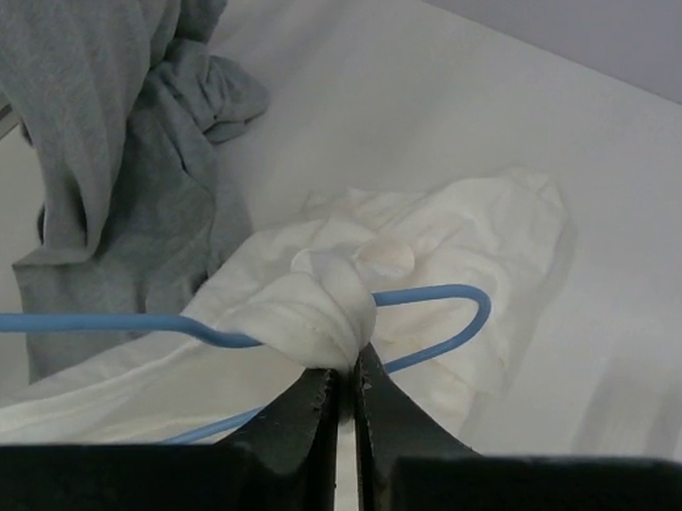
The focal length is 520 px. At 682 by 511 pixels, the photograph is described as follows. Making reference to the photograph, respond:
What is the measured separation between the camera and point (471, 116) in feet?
1.788

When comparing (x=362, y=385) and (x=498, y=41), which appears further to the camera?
(x=498, y=41)

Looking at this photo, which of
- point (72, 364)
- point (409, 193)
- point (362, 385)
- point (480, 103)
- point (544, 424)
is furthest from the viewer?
point (480, 103)

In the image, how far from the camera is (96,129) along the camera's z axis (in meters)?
0.343

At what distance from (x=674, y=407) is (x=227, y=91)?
492 mm

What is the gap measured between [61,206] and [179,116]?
0.591 feet

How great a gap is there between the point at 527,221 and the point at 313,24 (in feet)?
1.198

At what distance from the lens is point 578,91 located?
551mm

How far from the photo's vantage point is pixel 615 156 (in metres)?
0.512

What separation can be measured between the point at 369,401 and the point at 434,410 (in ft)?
1.110

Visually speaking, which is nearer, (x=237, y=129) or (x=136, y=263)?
(x=136, y=263)

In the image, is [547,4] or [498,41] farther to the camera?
[498,41]

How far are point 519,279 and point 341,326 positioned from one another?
0.322 m

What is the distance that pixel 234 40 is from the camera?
61.6 cm

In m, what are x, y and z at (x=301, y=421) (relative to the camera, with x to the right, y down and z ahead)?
(-0.007, 0.028, 0.086)

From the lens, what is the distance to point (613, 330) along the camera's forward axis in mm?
433

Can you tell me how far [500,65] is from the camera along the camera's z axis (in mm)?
575

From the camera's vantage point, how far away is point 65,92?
1.005 ft

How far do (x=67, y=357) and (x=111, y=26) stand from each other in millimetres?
267

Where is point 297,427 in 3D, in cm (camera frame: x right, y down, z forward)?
(-0.7, 2.8, 8.3)

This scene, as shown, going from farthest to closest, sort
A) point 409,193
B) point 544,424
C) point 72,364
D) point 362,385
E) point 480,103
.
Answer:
1. point 480,103
2. point 409,193
3. point 72,364
4. point 544,424
5. point 362,385

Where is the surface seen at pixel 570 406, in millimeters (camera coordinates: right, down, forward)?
(187, 123, 406)

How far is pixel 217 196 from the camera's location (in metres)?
0.483
